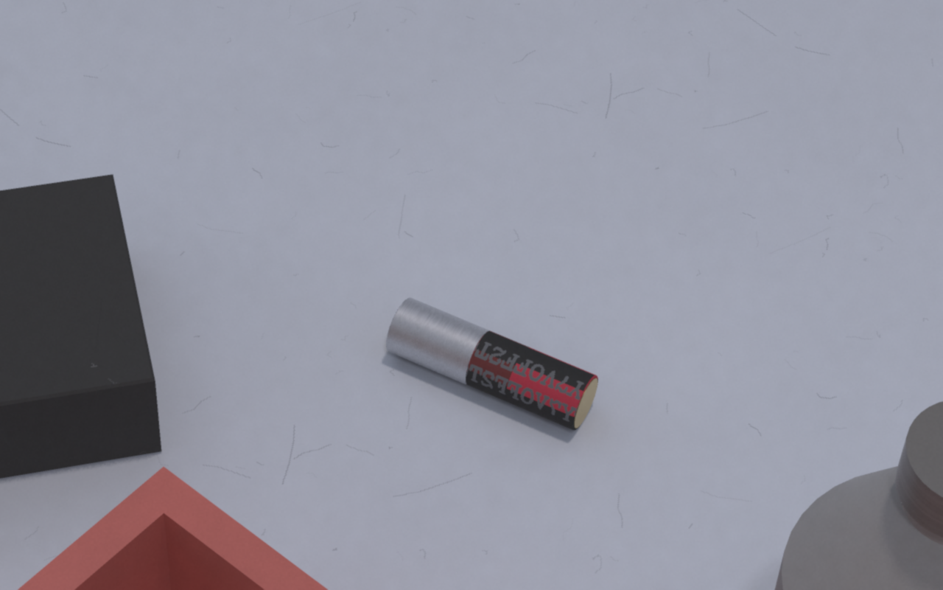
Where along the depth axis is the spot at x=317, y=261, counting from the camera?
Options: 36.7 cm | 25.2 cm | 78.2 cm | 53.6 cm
78.2 cm
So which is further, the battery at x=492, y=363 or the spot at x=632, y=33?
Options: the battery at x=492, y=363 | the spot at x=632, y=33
the spot at x=632, y=33
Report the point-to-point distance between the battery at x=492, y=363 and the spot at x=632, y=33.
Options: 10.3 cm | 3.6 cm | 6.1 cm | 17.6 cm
17.6 cm
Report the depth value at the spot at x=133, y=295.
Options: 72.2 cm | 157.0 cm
72.2 cm
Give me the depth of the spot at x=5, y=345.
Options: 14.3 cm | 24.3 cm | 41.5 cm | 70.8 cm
70.8 cm
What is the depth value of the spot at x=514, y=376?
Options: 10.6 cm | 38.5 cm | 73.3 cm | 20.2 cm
73.3 cm
